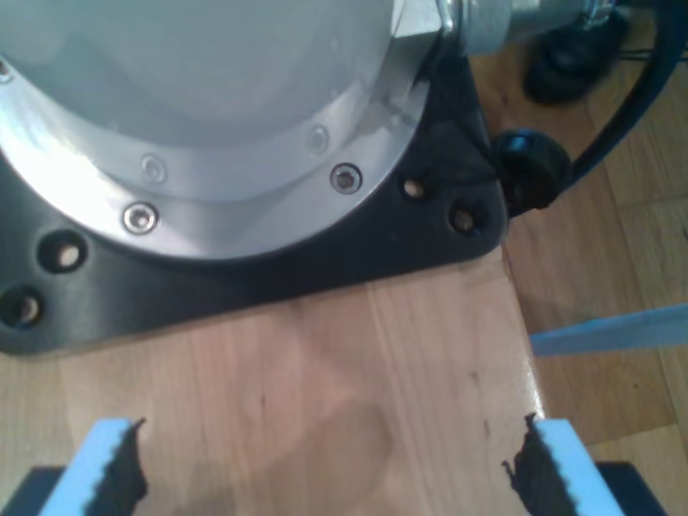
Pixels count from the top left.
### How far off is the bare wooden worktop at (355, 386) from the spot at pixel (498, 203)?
6.7 cm

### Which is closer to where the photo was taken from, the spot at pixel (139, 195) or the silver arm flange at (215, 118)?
the silver arm flange at (215, 118)

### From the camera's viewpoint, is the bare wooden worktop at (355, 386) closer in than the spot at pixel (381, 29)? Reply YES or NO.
NO

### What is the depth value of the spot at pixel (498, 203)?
19.2 cm

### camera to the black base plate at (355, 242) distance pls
17.2 cm

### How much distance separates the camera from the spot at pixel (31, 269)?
17.5 cm

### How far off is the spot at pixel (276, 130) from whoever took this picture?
10.4 cm

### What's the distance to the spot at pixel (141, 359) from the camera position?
17.9 cm

